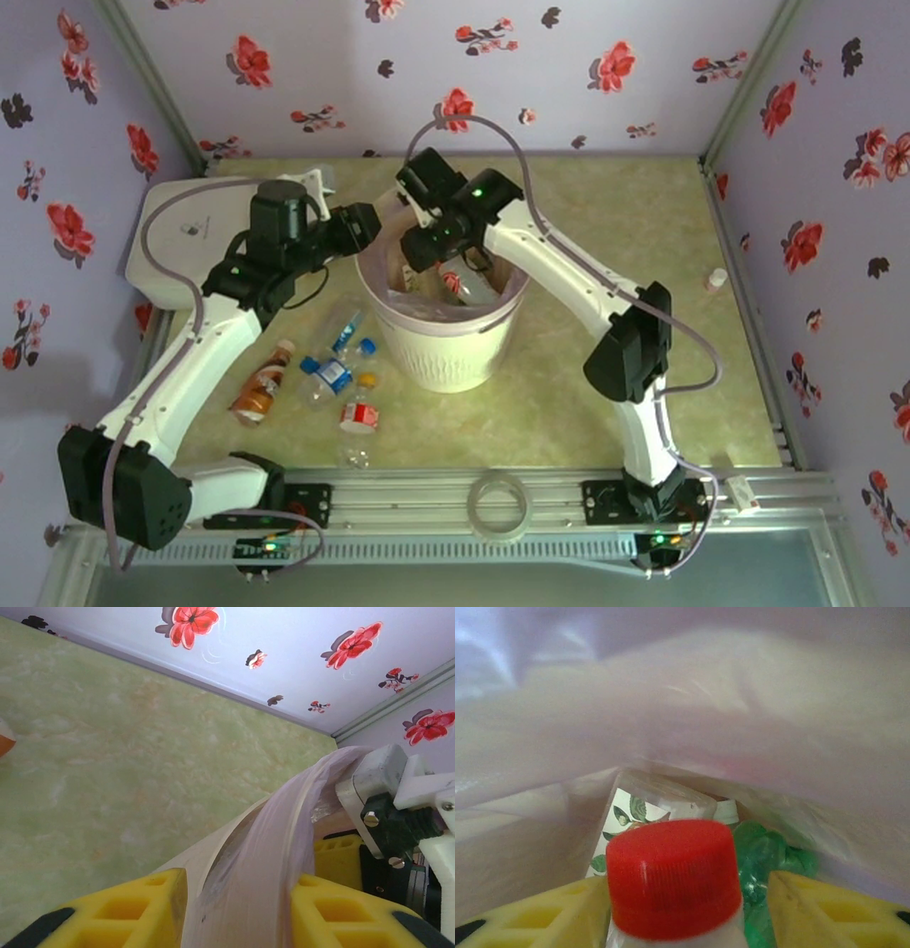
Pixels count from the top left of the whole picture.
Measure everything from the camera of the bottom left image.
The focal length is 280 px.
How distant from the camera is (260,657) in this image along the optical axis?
0.554 meters

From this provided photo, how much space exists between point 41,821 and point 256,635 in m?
0.451

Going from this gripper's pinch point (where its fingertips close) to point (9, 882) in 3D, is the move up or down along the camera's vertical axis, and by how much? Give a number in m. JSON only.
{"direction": "down", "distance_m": 0.073}

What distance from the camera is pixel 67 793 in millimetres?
335

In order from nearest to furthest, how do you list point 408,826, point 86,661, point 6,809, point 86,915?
1. point 86,915
2. point 408,826
3. point 6,809
4. point 86,661

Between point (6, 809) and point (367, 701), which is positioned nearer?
point (6, 809)

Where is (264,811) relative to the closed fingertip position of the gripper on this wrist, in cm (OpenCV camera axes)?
(1.2, -1.8, 0.4)

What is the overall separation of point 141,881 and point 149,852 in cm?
30.5

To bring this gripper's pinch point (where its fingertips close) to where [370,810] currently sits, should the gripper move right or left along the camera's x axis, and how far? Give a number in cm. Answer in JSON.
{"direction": "right", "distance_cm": 5.4}

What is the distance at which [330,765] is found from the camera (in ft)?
0.406

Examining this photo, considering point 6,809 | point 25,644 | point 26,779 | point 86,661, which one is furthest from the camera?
point 86,661

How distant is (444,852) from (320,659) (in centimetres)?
57.8

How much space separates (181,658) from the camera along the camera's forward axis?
1.716ft

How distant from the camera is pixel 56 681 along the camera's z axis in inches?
15.32

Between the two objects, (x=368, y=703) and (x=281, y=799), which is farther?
(x=368, y=703)

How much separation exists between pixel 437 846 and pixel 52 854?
13.29 inches

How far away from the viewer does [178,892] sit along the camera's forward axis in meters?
0.083

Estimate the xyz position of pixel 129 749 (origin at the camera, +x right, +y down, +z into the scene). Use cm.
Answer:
(-14.5, -4.1, 41.2)

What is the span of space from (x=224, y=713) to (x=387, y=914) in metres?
0.549

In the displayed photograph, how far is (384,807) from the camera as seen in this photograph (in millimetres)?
102

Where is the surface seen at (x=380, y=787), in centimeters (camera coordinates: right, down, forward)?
(6.2, 0.4, 11.2)

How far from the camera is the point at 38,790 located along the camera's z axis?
318mm

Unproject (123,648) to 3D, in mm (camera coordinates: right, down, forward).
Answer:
(-180, -222, 478)

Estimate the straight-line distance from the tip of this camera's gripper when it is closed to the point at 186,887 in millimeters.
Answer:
17

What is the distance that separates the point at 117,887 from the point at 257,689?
2.032 feet

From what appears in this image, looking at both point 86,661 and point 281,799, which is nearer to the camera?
point 281,799

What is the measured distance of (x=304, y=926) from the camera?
0.062 meters
